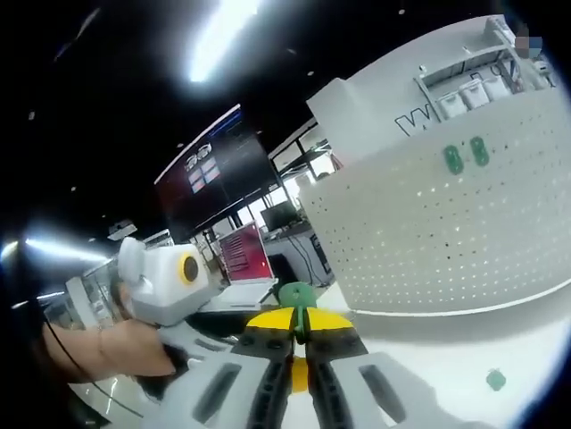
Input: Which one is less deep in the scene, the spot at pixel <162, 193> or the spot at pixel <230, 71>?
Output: The spot at pixel <162, 193>
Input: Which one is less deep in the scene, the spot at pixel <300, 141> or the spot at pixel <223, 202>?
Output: The spot at pixel <223, 202>
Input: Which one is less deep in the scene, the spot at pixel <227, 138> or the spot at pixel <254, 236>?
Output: The spot at pixel <227, 138>
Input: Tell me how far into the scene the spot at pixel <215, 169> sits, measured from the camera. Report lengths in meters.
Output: 0.641 m
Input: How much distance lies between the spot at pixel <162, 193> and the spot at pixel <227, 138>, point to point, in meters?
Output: 0.447 m
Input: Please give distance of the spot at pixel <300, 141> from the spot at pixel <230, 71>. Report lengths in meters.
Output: 2.646 m
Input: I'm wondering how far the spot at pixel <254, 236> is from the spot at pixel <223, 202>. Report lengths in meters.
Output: 0.177 m
